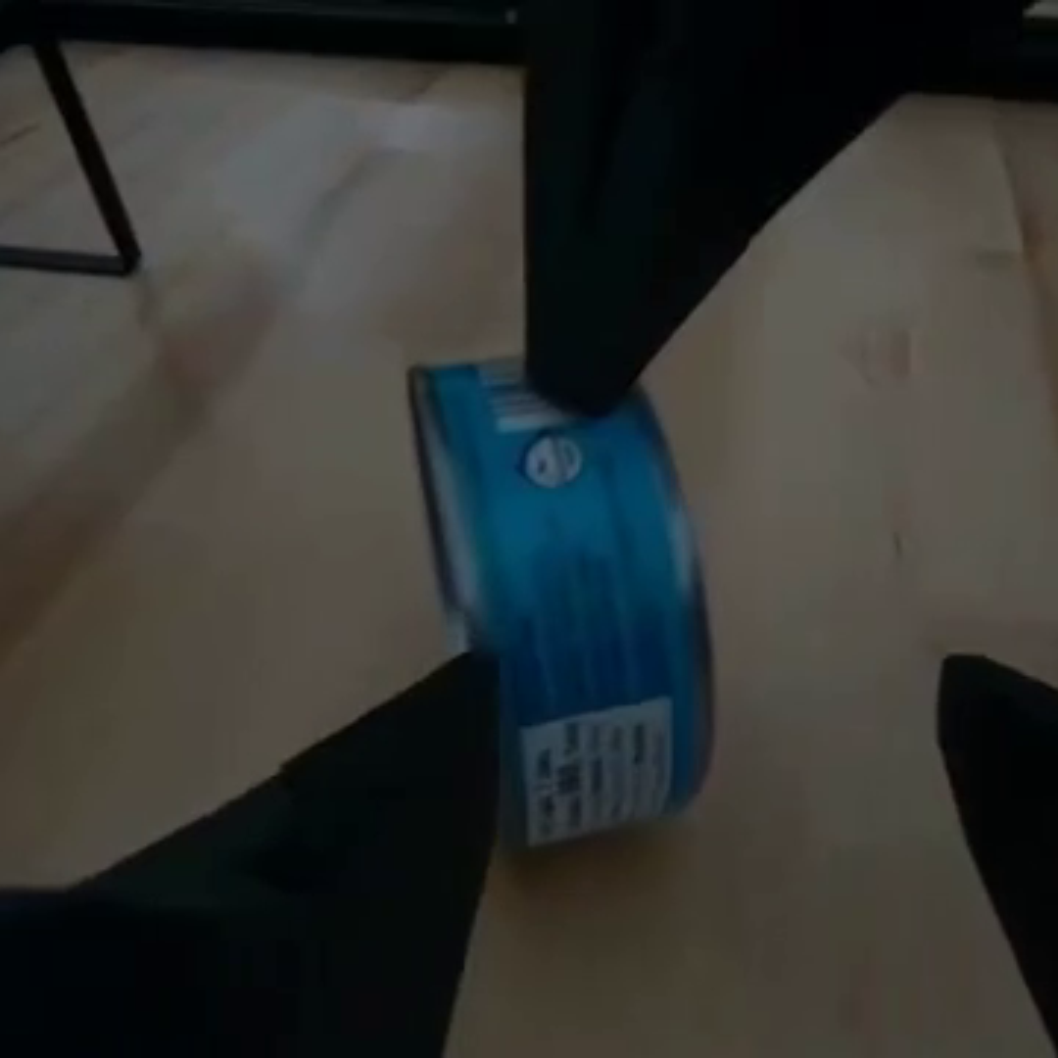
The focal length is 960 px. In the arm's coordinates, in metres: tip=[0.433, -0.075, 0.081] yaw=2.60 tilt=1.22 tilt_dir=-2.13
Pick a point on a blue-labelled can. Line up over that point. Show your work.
Blue-labelled can: at (571, 589)
Going straight down, the gripper lands at: (690, 1007)
Gap right in the picture ≈ -0.021 m
Gap up in the picture ≈ 0.023 m
Picture right, in the arm's axes = (cos(yaw), sin(yaw)) = (cos(2.60), sin(2.60)) = (-0.857, 0.516)
Picture up, in the arm's axes = (-sin(yaw), cos(yaw)) = (-0.516, -0.857)
Move = gap right × picture right + gap up × picture up = -0.021 × (-0.857, 0.516) + 0.023 × (-0.516, -0.857) = (0.006, -0.031) m
Target = tip + move = (0.433, -0.075) + (0.006, -0.031) = (0.439, -0.106) m
Length of the move = √(0.006² + (-0.031)²) = 0.032 m
Lined up before moving (within 0.02 m)? 0.032 ≥ 0.02, so no
